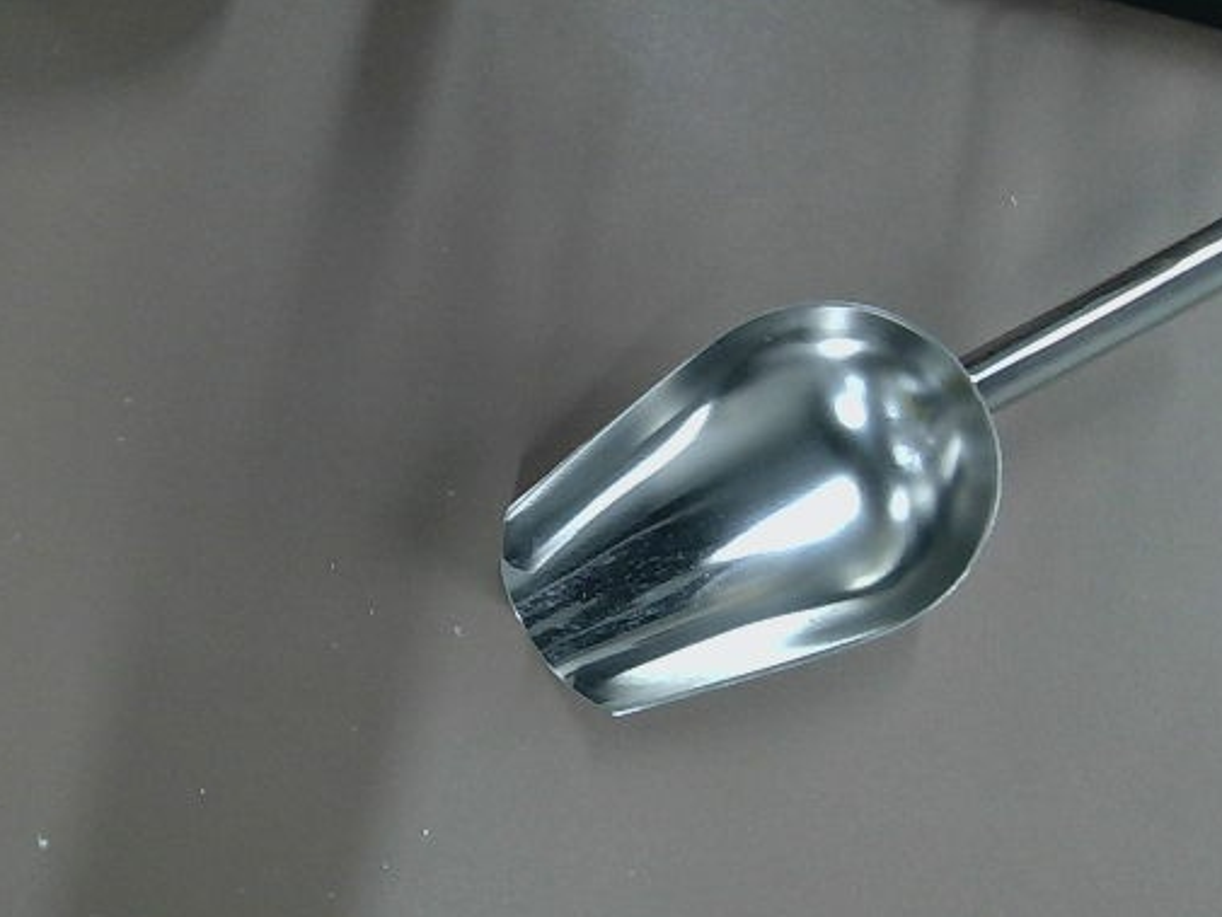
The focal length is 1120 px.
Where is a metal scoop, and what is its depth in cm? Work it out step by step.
Location: (792, 497)
Endpoints: (863, 305), (956, 585)
Apparent size = √((956 - 863)² + (585 - 305)²) = 295 px
Real size ≈ 8.4 cm
Depth = focal length × real size / apparent size = 1120 × 8.4 / 295 = 31.9 cm
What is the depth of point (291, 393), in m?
0.355
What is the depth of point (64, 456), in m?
0.353
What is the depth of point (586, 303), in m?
0.358
